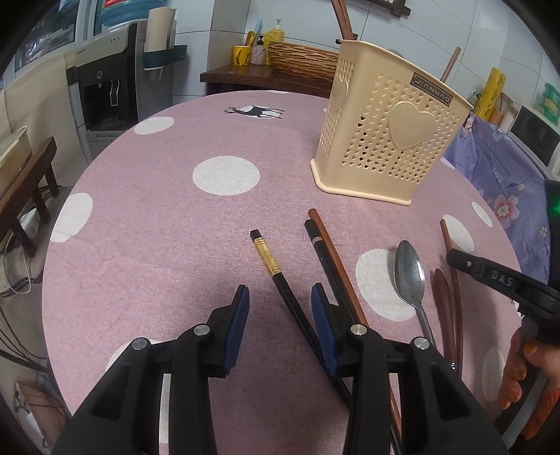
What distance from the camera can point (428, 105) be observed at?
5.20 inches

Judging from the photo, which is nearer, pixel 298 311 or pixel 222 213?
pixel 298 311

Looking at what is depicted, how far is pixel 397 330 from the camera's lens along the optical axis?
5.28 inches

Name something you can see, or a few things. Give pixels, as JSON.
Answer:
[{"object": "gold band", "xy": [266, 255]}]

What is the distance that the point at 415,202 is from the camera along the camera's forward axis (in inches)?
9.72

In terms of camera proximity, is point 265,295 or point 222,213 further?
point 222,213

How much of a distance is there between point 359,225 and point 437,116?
0.137m

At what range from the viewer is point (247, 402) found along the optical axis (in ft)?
0.306

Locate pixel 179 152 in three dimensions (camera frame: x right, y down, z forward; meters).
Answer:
(-0.123, -0.099, 0.225)

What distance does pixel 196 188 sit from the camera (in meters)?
0.191

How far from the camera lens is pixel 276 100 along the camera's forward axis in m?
0.401

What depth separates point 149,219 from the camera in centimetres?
15.9

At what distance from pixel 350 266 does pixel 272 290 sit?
0.067 m

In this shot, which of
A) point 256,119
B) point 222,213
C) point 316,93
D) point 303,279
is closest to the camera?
point 303,279

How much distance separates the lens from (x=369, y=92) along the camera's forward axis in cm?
13.1

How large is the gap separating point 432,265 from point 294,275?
15.2cm

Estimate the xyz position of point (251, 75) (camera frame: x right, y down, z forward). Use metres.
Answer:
(-0.100, -0.551, 0.591)

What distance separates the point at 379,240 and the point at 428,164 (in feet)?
0.355
